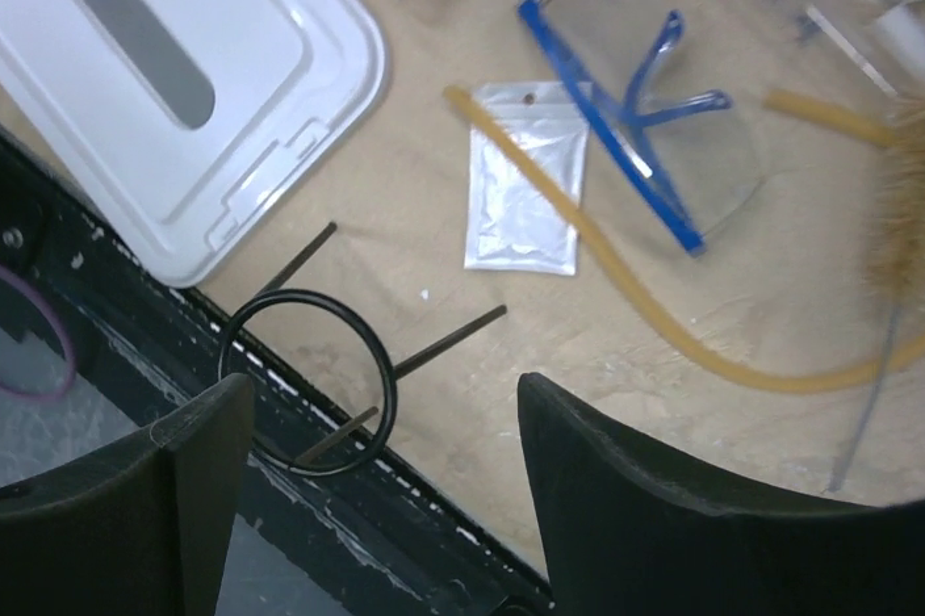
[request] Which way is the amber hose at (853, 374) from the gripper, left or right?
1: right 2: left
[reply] 1
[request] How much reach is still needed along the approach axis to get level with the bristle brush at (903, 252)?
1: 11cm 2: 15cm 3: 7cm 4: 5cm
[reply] 1
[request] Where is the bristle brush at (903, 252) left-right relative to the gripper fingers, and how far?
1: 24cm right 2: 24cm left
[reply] 1
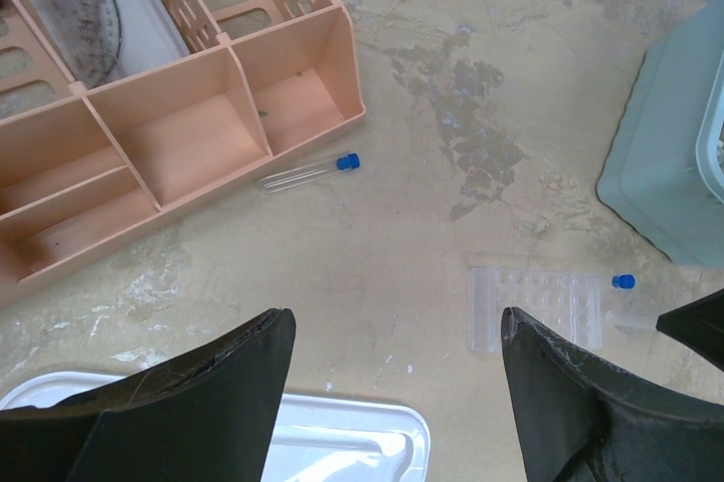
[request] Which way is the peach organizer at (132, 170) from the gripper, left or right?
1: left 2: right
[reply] 1
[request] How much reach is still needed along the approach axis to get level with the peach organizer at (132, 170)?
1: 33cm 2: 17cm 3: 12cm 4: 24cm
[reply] 3
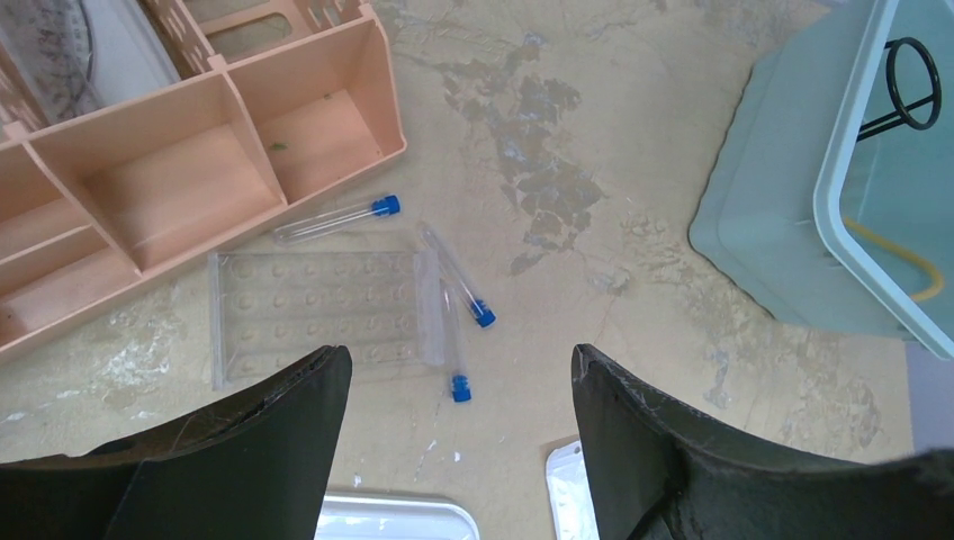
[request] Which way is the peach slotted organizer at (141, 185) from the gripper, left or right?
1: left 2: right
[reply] 1
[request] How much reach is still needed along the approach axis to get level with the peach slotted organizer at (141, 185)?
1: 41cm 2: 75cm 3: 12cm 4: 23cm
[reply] 3
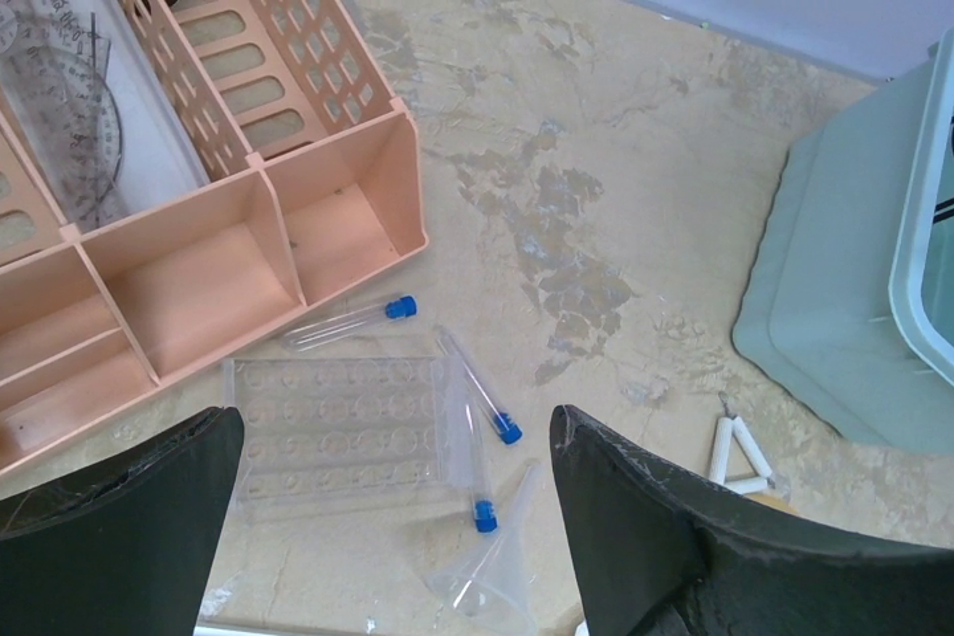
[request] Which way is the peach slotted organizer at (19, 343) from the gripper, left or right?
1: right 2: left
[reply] 2
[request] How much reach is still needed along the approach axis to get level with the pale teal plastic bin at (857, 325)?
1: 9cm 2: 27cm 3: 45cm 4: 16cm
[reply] 4
